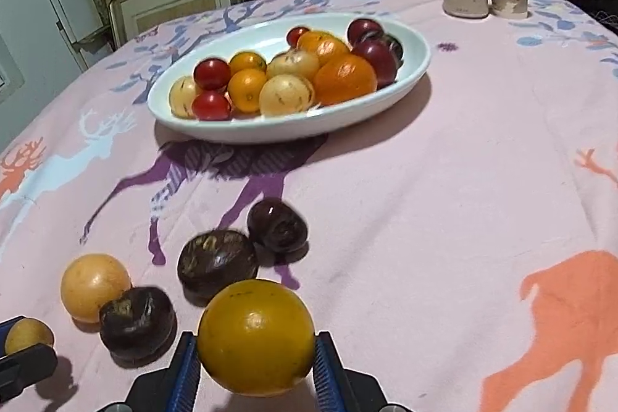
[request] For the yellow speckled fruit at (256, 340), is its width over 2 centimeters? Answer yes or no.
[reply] Yes.
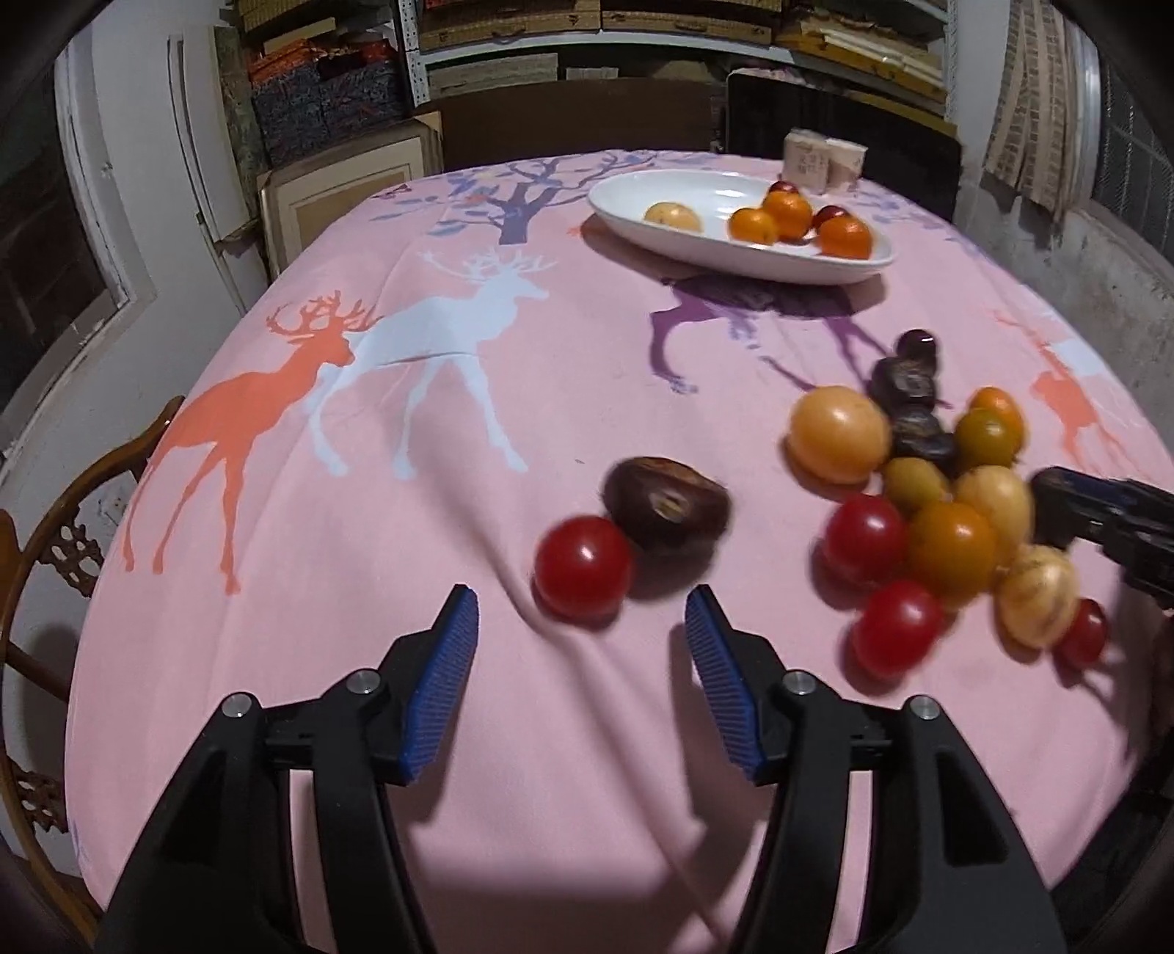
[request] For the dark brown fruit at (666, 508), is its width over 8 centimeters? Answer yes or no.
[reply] No.
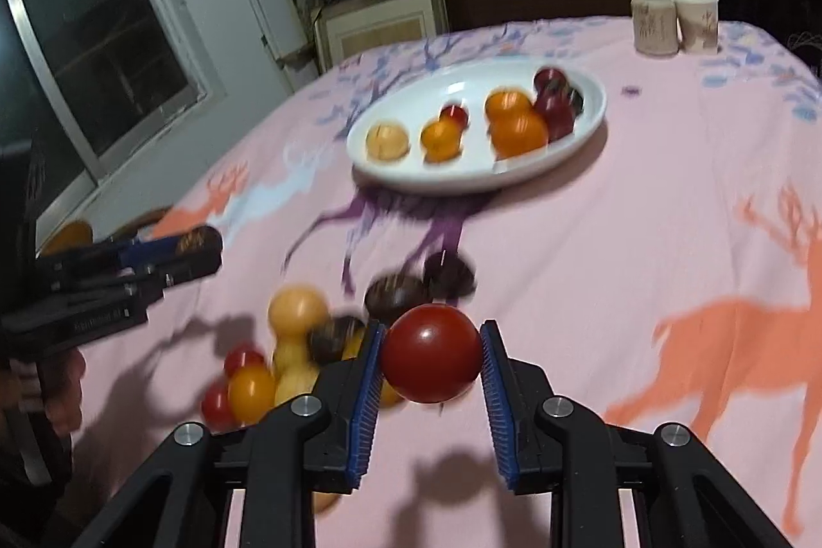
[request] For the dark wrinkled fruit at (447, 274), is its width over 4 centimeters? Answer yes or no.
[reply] No.
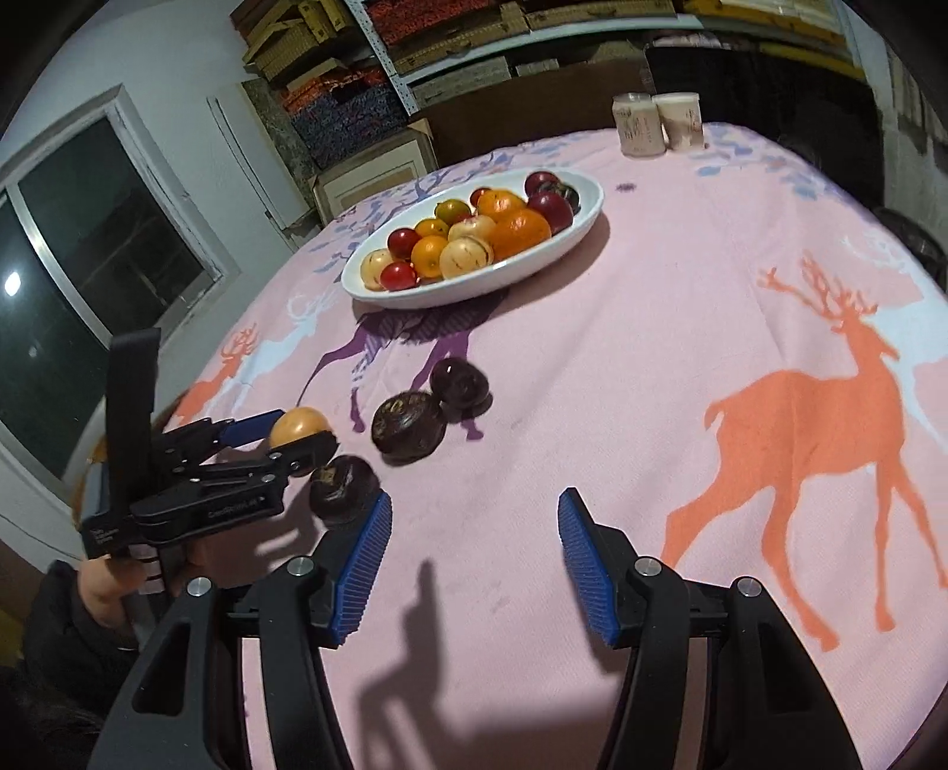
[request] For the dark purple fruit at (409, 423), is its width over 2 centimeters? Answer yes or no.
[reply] Yes.
